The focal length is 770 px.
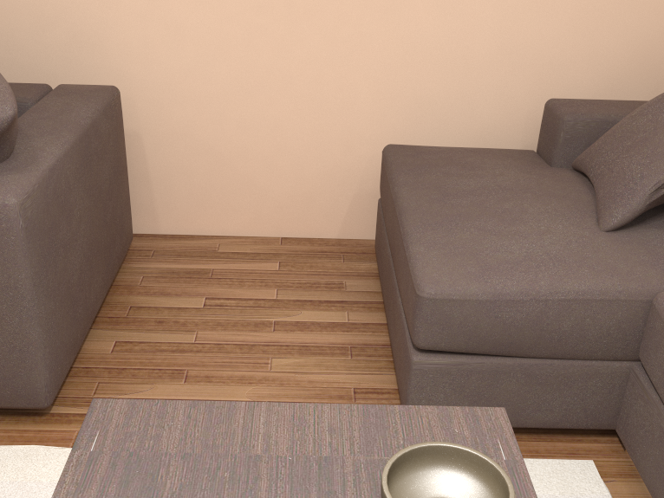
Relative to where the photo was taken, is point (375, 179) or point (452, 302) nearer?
point (452, 302)

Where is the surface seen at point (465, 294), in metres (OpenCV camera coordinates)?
(0.37, 0.13, 2.14)

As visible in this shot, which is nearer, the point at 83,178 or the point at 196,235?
the point at 83,178

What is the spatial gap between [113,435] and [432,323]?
3.31 ft

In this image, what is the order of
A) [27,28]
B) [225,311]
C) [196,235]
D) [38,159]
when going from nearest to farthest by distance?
[38,159], [225,311], [27,28], [196,235]

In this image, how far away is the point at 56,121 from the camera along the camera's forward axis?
2.63 m

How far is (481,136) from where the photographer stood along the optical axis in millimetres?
3473

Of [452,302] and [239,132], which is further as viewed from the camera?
[239,132]

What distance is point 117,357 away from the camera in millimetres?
2691

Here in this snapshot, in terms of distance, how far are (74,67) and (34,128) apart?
0.84 m

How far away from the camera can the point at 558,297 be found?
214cm

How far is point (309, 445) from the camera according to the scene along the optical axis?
4.80 ft

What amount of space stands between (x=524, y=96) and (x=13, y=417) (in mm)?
2422

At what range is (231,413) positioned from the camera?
1541 millimetres

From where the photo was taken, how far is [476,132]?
346 cm

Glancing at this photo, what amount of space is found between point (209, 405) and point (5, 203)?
2.89 feet

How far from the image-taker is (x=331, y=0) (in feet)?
10.5

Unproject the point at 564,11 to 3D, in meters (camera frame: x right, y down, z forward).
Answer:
(0.96, -0.98, 3.25)

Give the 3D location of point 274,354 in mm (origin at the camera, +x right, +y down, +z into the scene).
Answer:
(-207, 380, 2747)

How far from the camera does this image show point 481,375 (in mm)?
2254

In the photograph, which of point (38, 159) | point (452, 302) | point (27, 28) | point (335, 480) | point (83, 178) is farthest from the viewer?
point (27, 28)

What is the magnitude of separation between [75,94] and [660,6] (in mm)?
2392

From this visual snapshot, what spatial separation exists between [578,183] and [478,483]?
169 cm
